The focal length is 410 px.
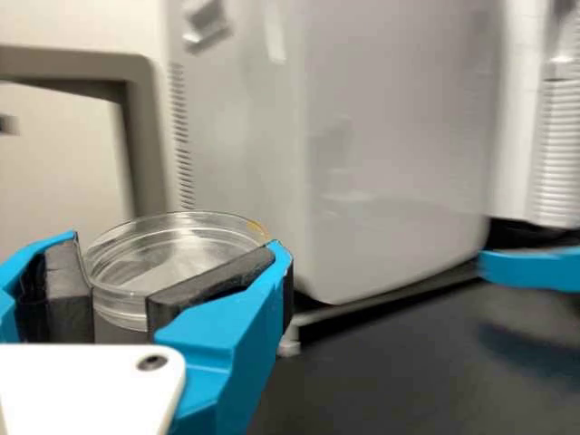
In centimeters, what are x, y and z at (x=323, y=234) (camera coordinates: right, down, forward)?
(3.0, 1.6, 33.0)

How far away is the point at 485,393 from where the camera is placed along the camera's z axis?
23.8 cm

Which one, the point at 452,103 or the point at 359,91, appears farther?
the point at 452,103

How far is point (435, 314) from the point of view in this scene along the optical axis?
0.329m

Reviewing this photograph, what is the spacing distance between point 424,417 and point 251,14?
301mm

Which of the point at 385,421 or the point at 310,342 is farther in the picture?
the point at 310,342

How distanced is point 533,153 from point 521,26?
0.138 metres

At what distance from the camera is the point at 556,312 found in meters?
0.322

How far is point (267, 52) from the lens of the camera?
314 millimetres

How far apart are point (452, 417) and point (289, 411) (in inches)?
3.50

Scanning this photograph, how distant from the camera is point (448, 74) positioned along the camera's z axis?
1.263 ft

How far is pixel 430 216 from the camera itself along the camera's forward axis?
0.404 metres

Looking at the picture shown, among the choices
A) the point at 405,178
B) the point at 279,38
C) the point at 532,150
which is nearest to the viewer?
the point at 279,38

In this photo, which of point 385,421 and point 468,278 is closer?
point 385,421

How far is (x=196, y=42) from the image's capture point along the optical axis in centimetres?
40.8

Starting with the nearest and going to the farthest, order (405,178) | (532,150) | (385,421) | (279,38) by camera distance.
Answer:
1. (385,421)
2. (279,38)
3. (405,178)
4. (532,150)

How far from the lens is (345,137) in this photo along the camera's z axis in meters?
0.324

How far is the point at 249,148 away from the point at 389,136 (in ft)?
0.406

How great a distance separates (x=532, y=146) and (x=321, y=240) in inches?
11.73

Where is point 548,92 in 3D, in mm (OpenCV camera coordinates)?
(282, -130, 440)

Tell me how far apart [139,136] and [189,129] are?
0.152 metres

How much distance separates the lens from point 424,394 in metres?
0.240

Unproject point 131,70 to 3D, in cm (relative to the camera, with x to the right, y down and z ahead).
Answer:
(-12.2, -11.3, 32.3)
